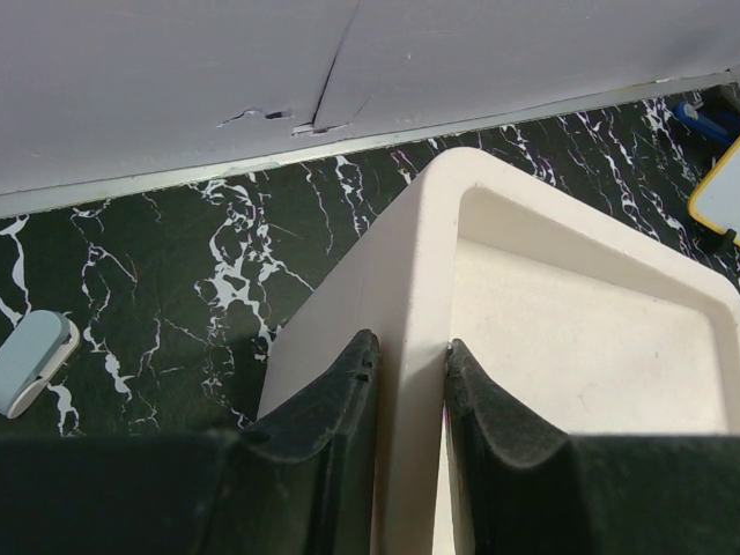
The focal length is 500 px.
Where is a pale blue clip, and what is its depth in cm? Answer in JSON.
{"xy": [20, 362], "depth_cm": 29.2}
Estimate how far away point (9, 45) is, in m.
0.258
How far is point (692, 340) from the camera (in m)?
0.240
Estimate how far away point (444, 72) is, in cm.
46.0
